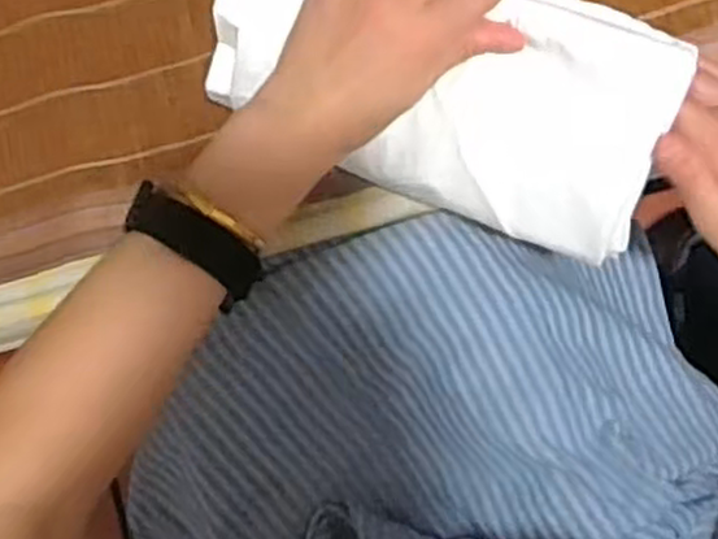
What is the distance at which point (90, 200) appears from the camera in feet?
1.805

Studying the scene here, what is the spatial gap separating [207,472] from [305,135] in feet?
0.734

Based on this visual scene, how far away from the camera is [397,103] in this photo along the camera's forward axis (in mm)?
443

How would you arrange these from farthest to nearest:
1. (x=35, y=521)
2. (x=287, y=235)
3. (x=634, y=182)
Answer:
1. (x=287, y=235)
2. (x=634, y=182)
3. (x=35, y=521)

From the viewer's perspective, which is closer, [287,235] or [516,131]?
[516,131]

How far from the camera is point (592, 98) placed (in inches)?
16.83

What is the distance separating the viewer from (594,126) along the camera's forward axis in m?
0.430

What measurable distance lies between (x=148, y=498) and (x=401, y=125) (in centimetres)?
27.6

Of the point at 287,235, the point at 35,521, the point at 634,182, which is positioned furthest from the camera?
the point at 287,235

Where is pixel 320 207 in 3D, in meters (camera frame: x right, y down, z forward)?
(-0.023, -0.037, 0.546)

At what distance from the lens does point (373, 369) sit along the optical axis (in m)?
0.561

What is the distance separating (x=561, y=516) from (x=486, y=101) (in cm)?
24.2

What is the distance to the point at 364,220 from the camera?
1.799 feet

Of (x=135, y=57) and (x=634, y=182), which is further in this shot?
(x=135, y=57)

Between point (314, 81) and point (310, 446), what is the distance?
0.233 metres

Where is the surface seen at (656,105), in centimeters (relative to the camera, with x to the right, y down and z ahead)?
(13.8, -7.6, 42.5)

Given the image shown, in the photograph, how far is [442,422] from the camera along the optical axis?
0.555 metres

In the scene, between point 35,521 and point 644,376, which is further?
point 644,376

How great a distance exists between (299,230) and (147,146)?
109 millimetres

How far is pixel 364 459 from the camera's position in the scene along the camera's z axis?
563 mm

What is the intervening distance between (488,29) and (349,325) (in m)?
0.204

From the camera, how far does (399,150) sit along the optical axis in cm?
49.1

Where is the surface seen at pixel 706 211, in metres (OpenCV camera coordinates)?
(0.172, -0.029, 0.451)
